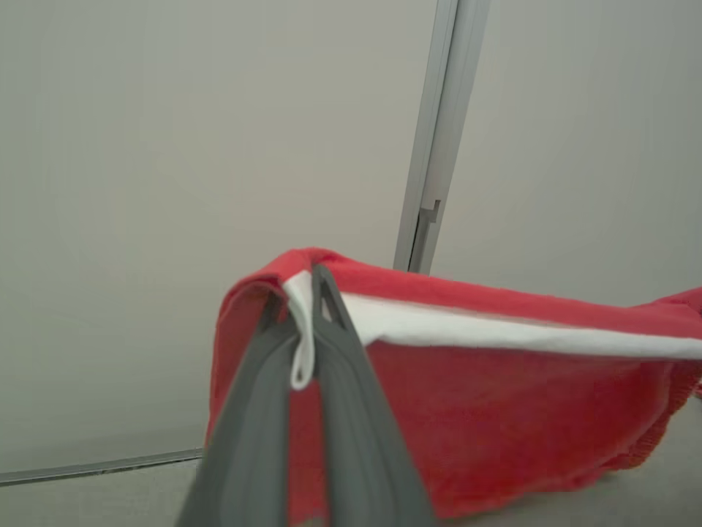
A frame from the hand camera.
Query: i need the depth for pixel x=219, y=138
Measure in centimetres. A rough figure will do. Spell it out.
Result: forty centimetres
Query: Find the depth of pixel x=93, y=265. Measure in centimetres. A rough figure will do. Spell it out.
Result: forty-one centimetres
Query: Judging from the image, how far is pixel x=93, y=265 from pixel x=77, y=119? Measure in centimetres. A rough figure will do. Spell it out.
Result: seventeen centimetres
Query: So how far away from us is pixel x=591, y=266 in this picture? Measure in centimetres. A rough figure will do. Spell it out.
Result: sixty-five centimetres
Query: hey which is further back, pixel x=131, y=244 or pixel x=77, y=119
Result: pixel x=131, y=244
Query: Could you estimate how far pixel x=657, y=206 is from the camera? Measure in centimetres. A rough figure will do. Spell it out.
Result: sixty-four centimetres
